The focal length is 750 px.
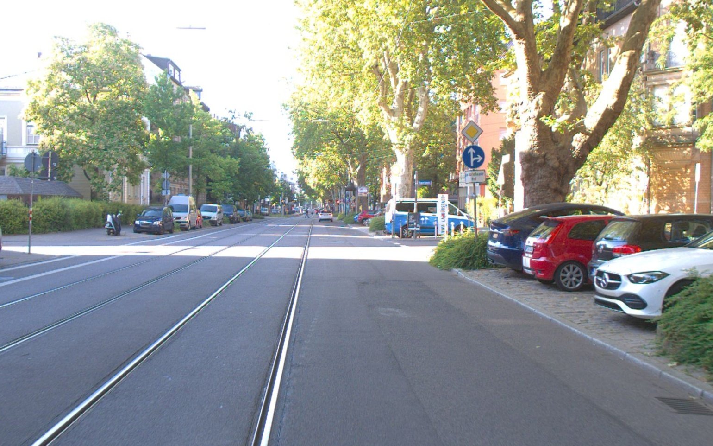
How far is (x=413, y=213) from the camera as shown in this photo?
128 ft

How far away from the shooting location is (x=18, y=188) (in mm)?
40267

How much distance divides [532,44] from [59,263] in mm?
14430

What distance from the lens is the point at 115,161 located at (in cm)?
4912

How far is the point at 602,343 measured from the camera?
30.7 ft

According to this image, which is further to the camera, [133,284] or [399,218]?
[399,218]

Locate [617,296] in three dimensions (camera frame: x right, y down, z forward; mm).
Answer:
(3532, 938, 10232)

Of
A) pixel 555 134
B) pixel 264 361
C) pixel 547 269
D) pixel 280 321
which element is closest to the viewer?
pixel 264 361

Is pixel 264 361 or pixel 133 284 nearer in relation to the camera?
pixel 264 361

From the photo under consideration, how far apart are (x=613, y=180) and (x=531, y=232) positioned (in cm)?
2442

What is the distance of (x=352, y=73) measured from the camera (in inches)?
1987

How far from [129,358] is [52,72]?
155 feet

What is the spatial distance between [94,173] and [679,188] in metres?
35.6

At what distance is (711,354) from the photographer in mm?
7536

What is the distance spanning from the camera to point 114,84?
5074 centimetres

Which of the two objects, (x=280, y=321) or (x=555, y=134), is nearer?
(x=280, y=321)

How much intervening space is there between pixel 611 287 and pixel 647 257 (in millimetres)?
605

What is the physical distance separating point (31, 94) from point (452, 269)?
141 feet

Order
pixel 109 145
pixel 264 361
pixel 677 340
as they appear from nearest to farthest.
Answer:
pixel 264 361
pixel 677 340
pixel 109 145

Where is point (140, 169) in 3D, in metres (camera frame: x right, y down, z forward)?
(-16.60, -3.89, 56.89)

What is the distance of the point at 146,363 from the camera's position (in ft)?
24.8

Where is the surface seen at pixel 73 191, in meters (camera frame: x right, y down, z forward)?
(-18.70, -1.96, 48.93)

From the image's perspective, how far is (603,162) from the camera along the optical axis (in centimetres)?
3808
